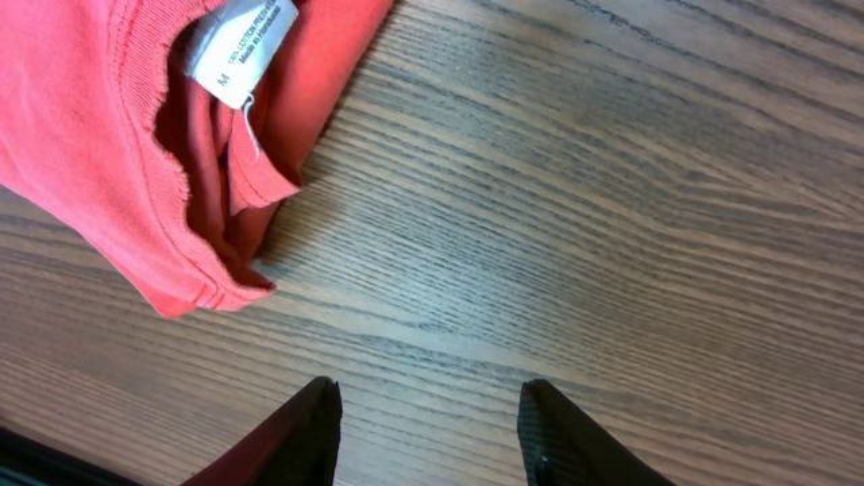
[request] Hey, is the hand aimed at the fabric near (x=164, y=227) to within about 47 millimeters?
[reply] Nope.
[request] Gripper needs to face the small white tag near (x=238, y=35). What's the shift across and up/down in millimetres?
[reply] About 51 millimeters to the left and 73 millimeters up.
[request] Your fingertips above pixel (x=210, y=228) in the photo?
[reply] Nope.
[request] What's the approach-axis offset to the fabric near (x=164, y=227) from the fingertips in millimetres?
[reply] 58 millimeters in the pointing direction.
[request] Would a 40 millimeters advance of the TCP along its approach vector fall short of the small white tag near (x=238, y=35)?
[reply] Yep.
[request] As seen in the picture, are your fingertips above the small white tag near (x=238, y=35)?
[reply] Nope.
